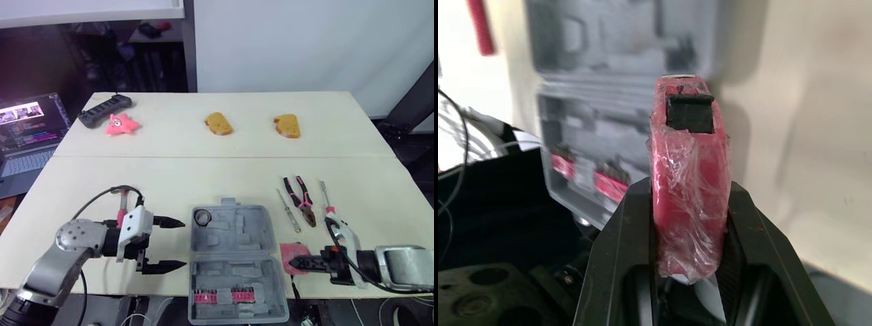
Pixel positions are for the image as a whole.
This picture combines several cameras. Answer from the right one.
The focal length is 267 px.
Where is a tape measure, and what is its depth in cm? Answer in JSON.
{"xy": [691, 169], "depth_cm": 6.1}
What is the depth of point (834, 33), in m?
0.106
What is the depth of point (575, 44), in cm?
22.3
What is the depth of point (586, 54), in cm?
21.5
